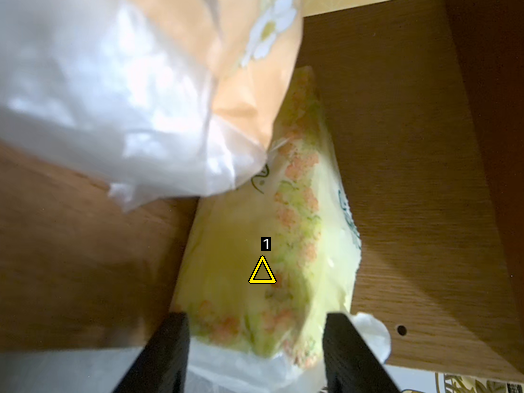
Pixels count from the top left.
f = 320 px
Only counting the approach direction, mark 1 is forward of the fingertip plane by 1.3 centimetres.
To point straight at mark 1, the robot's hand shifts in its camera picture up.
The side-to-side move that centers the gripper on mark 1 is 0.3 centimetres right.
